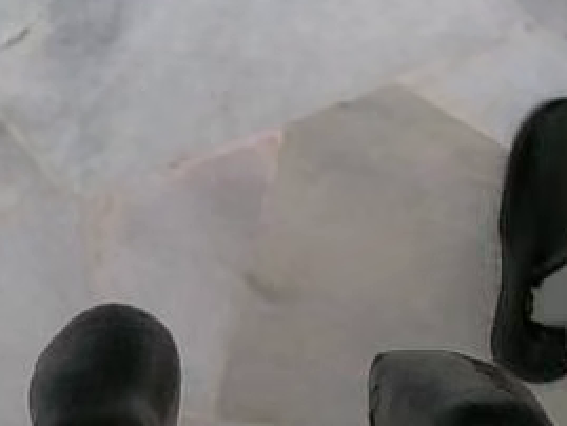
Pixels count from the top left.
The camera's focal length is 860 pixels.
the spot at pixel (525, 216) z-depth: 56.1 centimetres
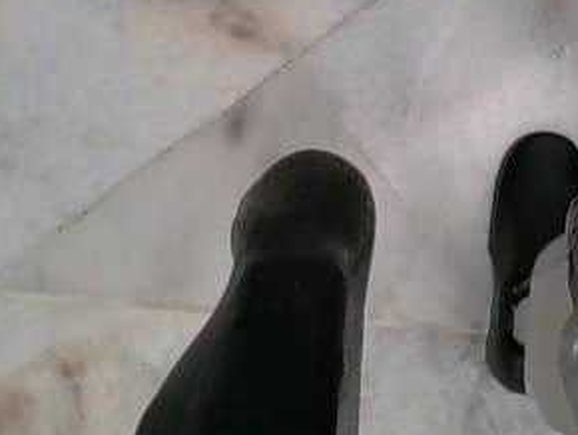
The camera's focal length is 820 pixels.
the spot at pixel (409, 254) z-depth: 61.1 centimetres
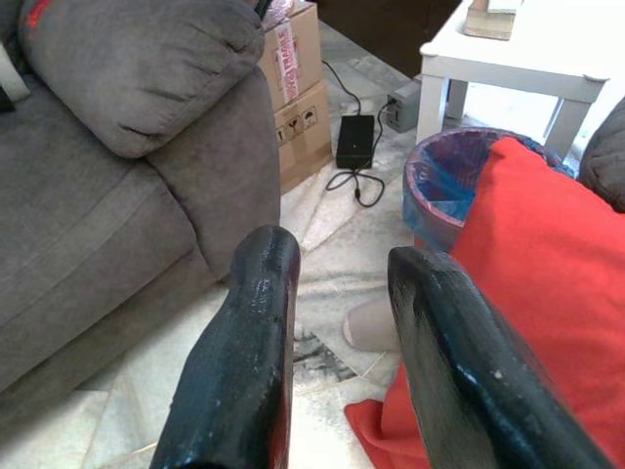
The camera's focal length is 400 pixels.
the spot at pixel (427, 140) z-depth: 75.0 centimetres
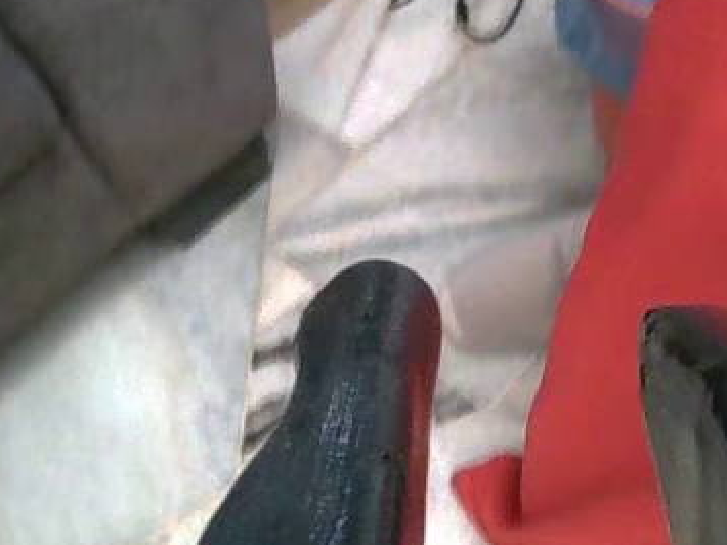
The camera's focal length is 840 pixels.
the spot at pixel (699, 216) z-depth: 29.8 centimetres
